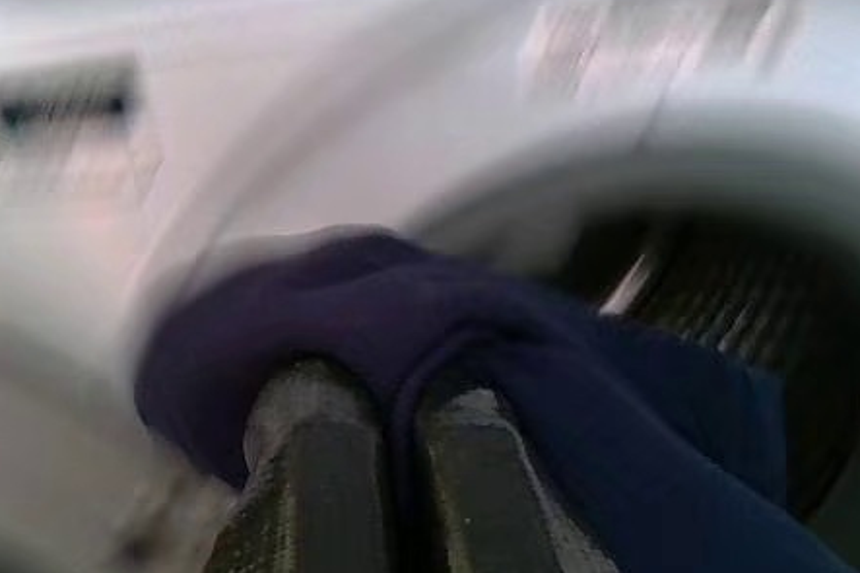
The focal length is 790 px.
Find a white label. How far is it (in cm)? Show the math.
Pixel: (628, 41)
Endpoints: (521, 54), (791, 23)
Size in pixels = √((791 − 521)² + (54 − 23)²) = 272 px
Actual size ≈ 9.1 cm
Depth = focal length × actual size ÷ size in pixels = 790 × 9.1 ÷ 272 = 26.4 cm
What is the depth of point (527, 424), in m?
0.088
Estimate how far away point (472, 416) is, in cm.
7.4
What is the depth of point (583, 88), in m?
0.284
